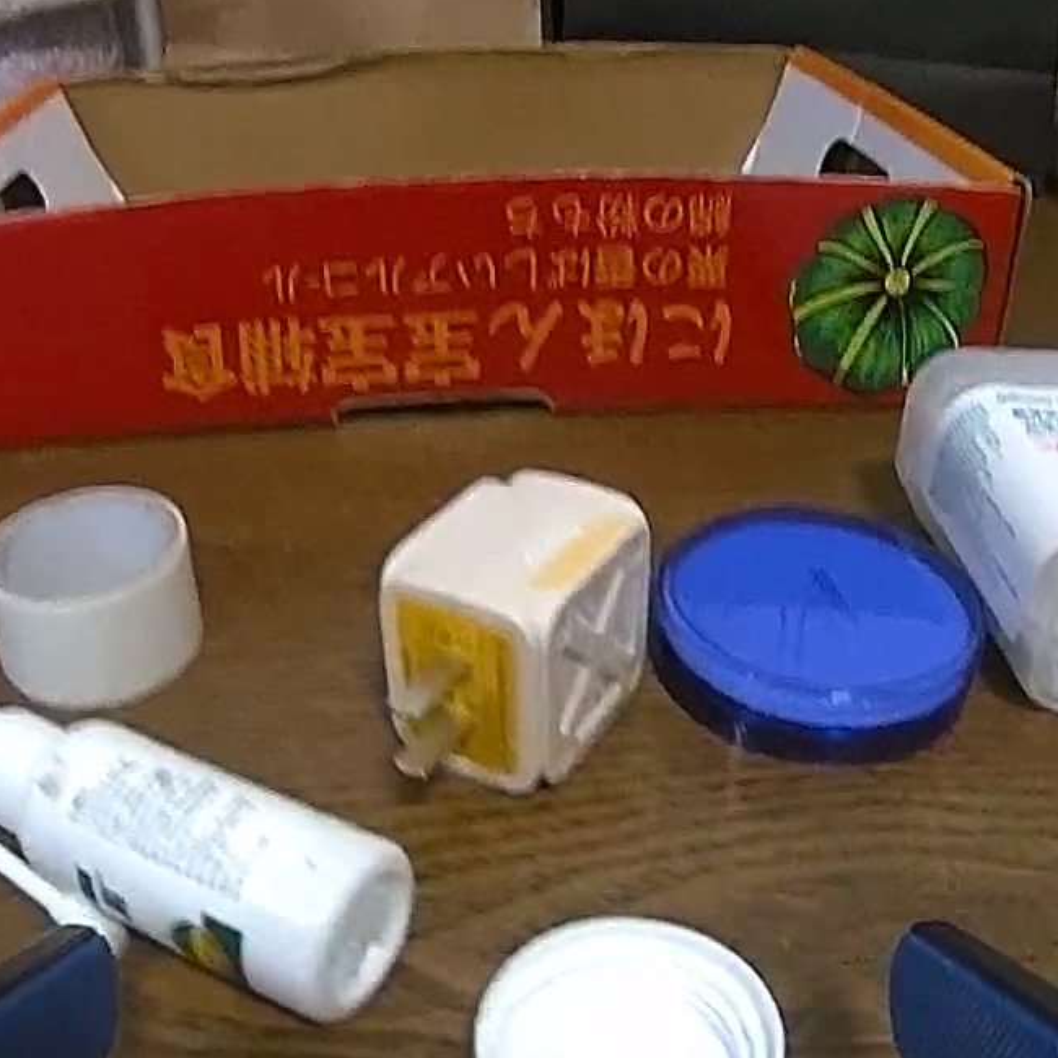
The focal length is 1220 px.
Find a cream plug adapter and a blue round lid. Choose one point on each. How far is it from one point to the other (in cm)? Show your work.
Cream plug adapter: at (515, 625), depth ≈ 19.2 cm
Blue round lid: at (816, 633), depth ≈ 22.9 cm
Gap across the image ≈ 5.8 cm
Depth gap = 22.9 - 19.2 = 3.7 cm
Straight-line distance = √(gap across the image² + depth gap²) = √(5.8² + 3.7²) = 6.9 cm
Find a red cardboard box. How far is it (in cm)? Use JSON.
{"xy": [433, 332], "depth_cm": 31.6}
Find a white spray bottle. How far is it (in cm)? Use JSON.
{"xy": [173, 845], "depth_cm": 16.9}
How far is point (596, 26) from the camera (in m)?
0.527
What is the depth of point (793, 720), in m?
0.216
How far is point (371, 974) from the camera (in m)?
0.175
